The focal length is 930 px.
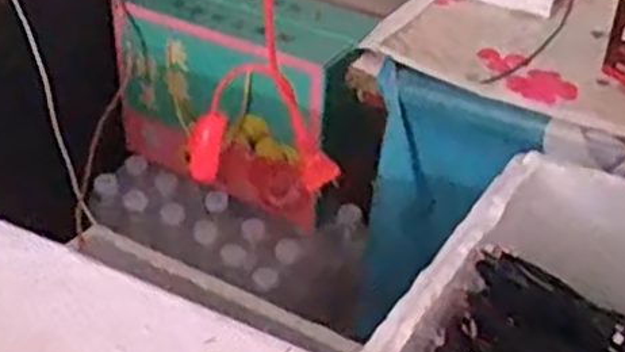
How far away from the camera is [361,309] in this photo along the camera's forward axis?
118.7 cm

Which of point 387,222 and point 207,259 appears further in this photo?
point 207,259

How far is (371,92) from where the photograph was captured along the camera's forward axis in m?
0.922

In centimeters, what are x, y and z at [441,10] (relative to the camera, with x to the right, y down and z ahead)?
(14.1, -18.1, 101.8)

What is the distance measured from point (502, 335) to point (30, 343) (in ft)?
1.113

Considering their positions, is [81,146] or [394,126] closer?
[394,126]

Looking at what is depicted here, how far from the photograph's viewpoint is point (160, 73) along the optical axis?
3.933ft

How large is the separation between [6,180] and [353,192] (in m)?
0.426

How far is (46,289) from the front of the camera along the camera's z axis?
66.1cm

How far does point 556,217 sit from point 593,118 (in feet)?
0.312

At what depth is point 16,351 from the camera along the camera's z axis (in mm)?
611

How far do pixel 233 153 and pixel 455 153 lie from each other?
1.203 ft

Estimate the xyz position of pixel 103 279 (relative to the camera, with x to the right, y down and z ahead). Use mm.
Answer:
(-153, 76, 669)

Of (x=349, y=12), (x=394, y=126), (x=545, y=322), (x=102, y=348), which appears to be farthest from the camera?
(x=349, y=12)

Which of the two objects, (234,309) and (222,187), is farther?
(222,187)

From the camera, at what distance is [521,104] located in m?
0.870

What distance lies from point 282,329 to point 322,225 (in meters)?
0.179

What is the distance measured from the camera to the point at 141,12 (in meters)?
1.172

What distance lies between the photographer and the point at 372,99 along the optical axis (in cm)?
93.1

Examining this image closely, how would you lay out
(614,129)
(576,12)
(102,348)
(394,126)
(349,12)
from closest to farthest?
(102,348)
(614,129)
(394,126)
(576,12)
(349,12)

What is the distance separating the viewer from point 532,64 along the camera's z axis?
937 mm

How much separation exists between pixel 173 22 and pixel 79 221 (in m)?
0.281

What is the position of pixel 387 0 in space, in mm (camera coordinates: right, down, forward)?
(93, -218, 1156)
